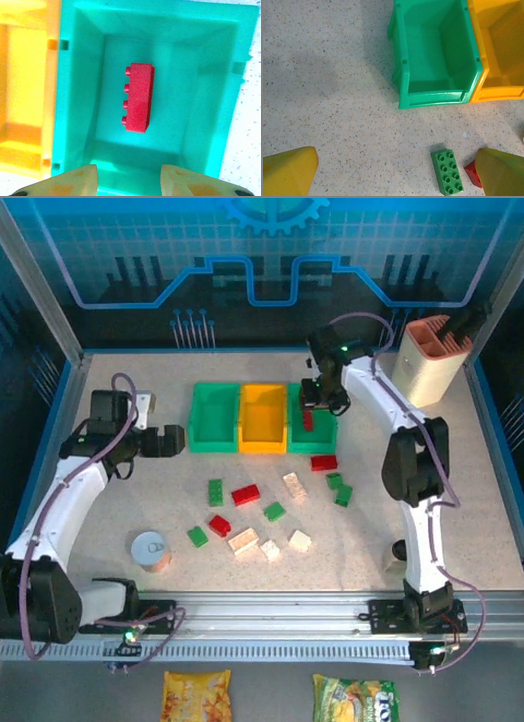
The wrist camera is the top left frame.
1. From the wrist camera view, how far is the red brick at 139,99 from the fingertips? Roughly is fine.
8 centimetres.
